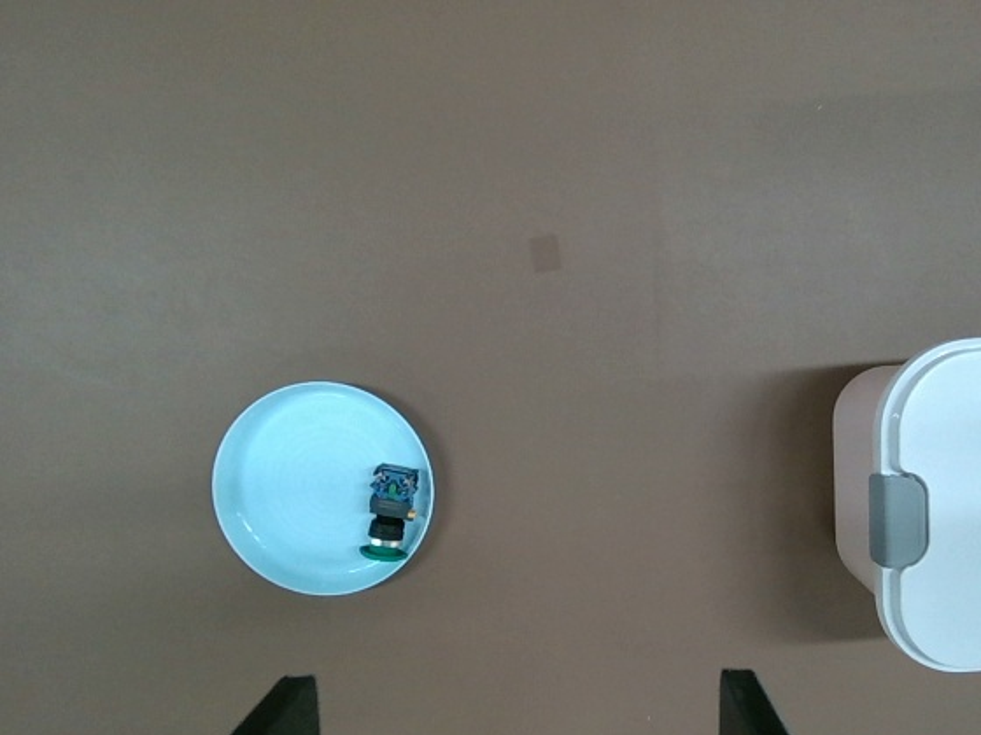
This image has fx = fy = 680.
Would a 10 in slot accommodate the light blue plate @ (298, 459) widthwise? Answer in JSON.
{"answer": true}
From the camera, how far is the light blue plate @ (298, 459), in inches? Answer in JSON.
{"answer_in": 23.0}
